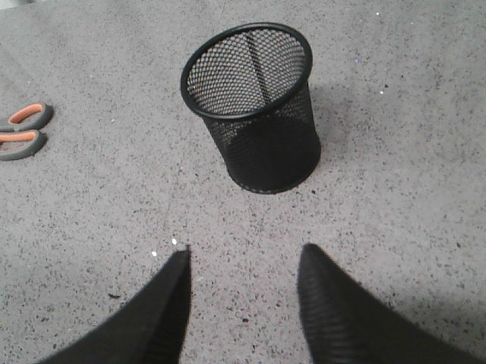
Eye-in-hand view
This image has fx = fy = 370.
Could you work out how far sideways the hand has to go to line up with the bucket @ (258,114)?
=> 0.9 cm to the right
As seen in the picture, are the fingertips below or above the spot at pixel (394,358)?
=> Above
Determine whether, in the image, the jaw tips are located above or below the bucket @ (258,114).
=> Below
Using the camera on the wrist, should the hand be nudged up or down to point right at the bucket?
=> Up
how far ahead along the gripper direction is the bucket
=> 11.8 cm
